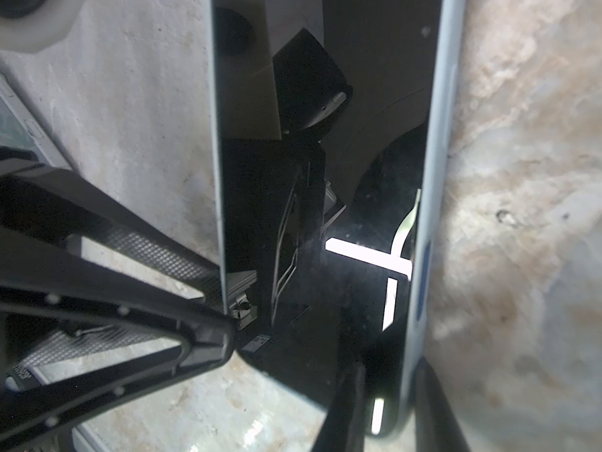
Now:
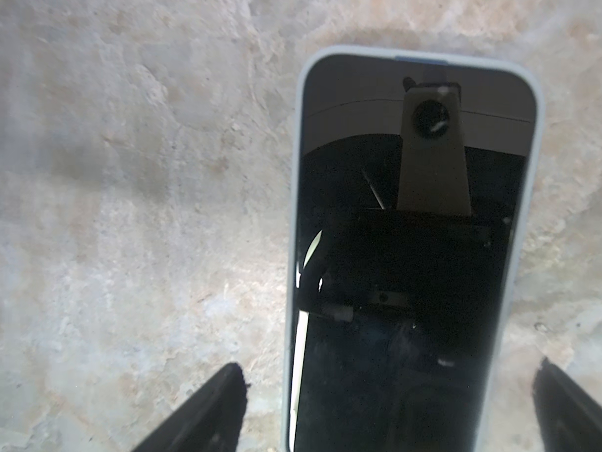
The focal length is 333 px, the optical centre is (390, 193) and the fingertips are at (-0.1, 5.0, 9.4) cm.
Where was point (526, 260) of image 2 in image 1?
[479, 110]
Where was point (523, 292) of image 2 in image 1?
[476, 162]
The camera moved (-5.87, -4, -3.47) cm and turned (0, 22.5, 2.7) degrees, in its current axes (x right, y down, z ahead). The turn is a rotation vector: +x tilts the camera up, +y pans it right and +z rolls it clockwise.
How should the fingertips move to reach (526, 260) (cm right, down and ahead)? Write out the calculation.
In image 1: (479, 110)
Lens distortion: small
Corrected for the turn = (479, 110) rotated by (0, -22.5, -2.7) degrees = (342, 111)
Parallax in x = 342 - 526 = -184 px
Pixels from centre = 342 - 390 = -48 px
Depth = (focal length × move right - pixels from centre × move ahead) / parallax = (333 × (-5.87) - (-48) × (-3.47)) / (-184) = (-1954.71 - 166.56) / (-184) = -2121.27 / (-184) = 11.5 cm
Right of the camera = (x - centre x) × depth / focal length = (526 - 390) × 11.5 / 333 = 4.7 cm
Down from the camera = (y - centre y) × depth / focal length = (260 - 193) × 11.5 / 333 = 2.3 cm
From the fingertips = (right, down, depth) - fingertips = (4.7, 2.3, 11.5) - (-0.1, 5.0, 9.4) = (4.8, -2.7, 2.1) cm
Between the fingers? no
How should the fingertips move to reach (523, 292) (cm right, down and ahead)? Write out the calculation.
In image 1: (476, 162)
Lens distortion: small
Corrected for the turn = (476, 162) rotated by (0, -22.5, -2.7) degrees = (342, 162)
Parallax in x = 342 - 523 = -181 px
Pixels from centre = 342 - 390 = -48 px
Depth = (focal length × move right - pixels from centre × move ahead) / parallax = (333 × (-5.87) - (-48) × (-3.47)) / (-181) = (-1954.71 - 166.56) / (-181) = -2121.27 / (-181) = 11.7 cm
Right of the camera ≈ 4.7 cm
Down from the camera ≈ 3.3 cm
From the fingertips = (right, down, depth) - fingertips = (4.7, 3.3, 11.7) - (-0.1, 5.0, 9.4) = (4.8, -1.7, 2.3) cm
Between the fingers? no
